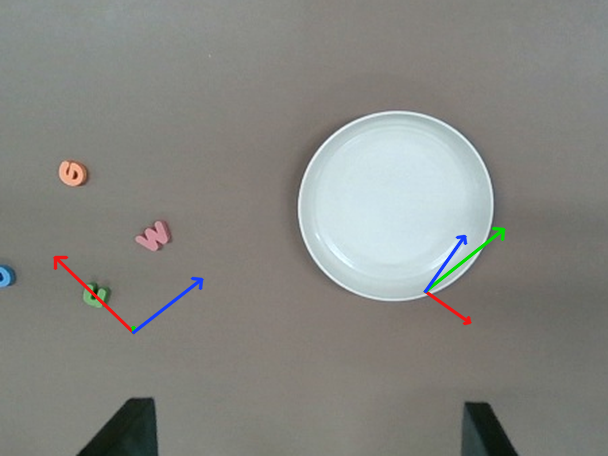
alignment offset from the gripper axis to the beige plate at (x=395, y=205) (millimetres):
right: 64 and up: 33
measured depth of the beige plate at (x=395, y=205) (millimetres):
548
